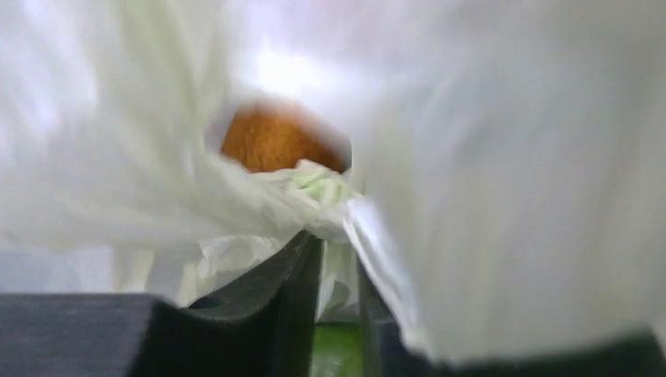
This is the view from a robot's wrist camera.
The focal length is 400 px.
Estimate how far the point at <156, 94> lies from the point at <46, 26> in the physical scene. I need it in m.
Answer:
0.091 metres
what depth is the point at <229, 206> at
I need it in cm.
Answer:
21.5 centimetres
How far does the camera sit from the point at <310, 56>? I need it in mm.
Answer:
221 millimetres
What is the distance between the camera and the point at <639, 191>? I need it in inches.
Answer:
7.6 inches
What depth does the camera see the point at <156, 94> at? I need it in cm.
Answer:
24.8 centimetres
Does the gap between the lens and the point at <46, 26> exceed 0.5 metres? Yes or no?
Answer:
no
